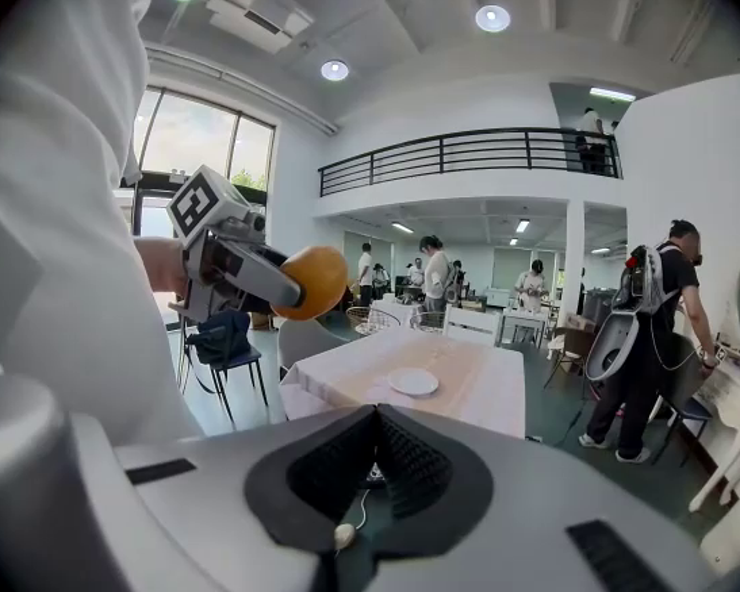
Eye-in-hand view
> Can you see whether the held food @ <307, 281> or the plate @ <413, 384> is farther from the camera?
The plate is further away.
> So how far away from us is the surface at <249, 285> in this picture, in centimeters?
Approximately 17.7 centimeters.
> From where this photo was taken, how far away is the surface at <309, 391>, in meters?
I'd estimate 0.627 meters.
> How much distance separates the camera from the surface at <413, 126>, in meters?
Depth: 3.559 meters.
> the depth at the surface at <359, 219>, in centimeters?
About 612.1 centimeters.
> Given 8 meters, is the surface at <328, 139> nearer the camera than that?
yes
